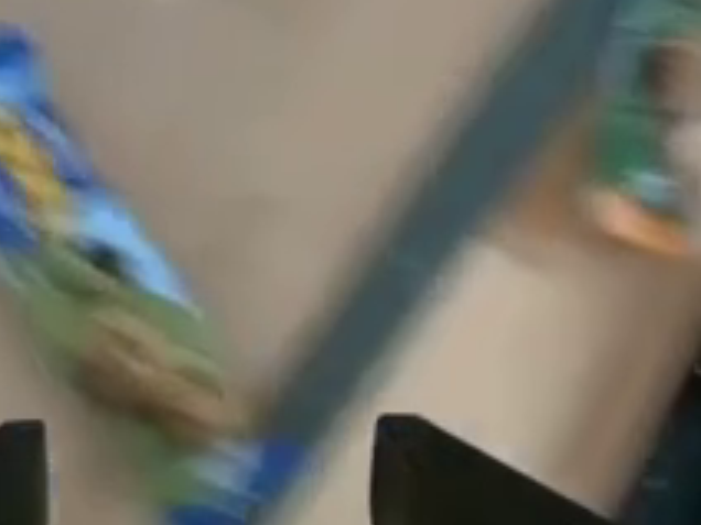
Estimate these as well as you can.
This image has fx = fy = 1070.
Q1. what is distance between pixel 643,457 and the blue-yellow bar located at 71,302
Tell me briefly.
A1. The distance is about 18.7 centimetres.

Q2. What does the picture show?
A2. A blurry close view of colorful items on a beige surface crossed by a dark grey-blue strip, with black gripper fingers at the bottom edge.

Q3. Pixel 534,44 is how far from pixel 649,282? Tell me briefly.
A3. Roughly 8.0 centimetres in a straight line.

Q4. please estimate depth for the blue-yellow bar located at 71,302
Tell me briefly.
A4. The blue-yellow bar located at 71,302 sits about 25.4 centimetres away.

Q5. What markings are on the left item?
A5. It has blurry patches of blue, yellow, green and brown.

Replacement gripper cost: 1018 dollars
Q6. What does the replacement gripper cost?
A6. The replacement gripper costs 1018 dollars.

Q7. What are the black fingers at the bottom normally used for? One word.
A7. Gripping

